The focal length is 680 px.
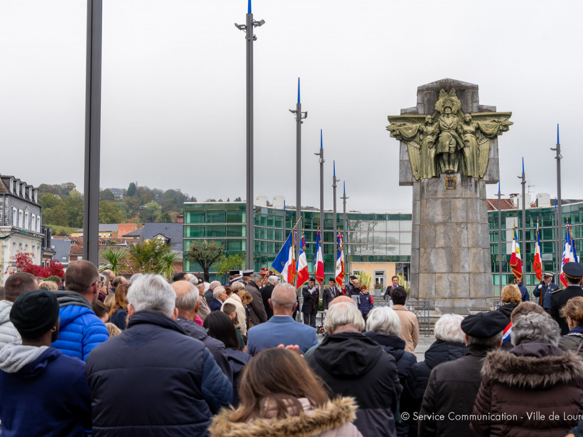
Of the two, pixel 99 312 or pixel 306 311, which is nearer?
pixel 99 312

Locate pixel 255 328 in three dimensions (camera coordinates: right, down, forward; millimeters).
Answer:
(-304, 942, 5854)

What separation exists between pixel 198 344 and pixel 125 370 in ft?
1.41

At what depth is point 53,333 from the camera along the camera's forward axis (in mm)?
4300

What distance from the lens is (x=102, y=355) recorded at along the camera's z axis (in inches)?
153

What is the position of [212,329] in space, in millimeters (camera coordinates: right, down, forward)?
(-669, 946, 5820)

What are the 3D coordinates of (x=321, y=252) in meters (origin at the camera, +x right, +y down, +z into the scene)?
(1.04, 1.19, 24.18)

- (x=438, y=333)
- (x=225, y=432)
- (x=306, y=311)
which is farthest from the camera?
(x=306, y=311)

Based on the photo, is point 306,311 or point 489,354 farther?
point 306,311

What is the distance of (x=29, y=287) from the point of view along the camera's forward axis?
5.57 meters

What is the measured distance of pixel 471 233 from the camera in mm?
22129

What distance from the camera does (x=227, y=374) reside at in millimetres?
4935

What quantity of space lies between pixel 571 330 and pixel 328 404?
4287mm

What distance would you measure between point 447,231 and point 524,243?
23884 millimetres

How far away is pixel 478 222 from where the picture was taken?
875 inches

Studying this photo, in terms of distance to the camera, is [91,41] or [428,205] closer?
[91,41]

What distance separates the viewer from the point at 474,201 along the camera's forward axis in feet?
72.4

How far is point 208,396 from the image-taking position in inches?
155

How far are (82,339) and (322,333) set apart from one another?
51.3ft

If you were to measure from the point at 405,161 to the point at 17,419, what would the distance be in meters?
19.6

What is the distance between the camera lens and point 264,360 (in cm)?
290

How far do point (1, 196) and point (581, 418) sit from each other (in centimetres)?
6388

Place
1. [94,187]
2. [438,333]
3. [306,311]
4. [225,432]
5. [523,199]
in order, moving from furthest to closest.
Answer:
[523,199] → [306,311] → [94,187] → [438,333] → [225,432]
